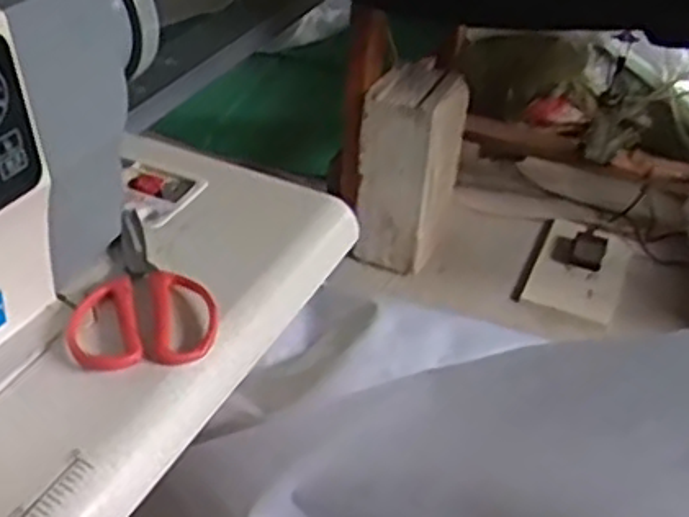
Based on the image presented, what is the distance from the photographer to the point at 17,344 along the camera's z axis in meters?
0.63

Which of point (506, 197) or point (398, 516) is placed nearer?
point (398, 516)

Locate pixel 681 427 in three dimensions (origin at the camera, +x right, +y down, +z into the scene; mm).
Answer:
(270, 136, 740)

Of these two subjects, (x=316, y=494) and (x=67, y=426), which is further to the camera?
(x=316, y=494)

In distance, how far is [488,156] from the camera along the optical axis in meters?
2.12

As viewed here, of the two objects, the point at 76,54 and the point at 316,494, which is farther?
the point at 316,494

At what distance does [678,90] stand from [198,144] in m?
1.08

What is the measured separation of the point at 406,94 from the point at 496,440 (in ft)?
3.38

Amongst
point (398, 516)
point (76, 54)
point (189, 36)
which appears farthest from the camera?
point (189, 36)

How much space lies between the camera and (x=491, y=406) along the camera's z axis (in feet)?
2.58

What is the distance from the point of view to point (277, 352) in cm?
102.2

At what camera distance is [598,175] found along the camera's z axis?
203.8 centimetres

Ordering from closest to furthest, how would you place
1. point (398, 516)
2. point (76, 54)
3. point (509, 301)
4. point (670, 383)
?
point (76, 54) → point (670, 383) → point (398, 516) → point (509, 301)

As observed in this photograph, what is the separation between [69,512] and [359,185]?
4.602 feet

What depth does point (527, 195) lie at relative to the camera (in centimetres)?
212.8

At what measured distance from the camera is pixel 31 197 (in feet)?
2.03

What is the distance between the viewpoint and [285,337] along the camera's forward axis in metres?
1.02

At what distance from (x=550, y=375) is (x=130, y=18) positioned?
0.44 metres

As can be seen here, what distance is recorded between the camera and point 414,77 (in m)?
1.76

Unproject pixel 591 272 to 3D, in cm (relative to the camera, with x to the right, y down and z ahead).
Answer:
(50.1, 2.8, 187.0)

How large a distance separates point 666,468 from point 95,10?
0.57 meters

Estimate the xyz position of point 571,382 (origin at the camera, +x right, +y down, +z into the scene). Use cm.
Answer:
(18.7, 10.2, 75.8)

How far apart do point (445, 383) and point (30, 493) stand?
1.230ft
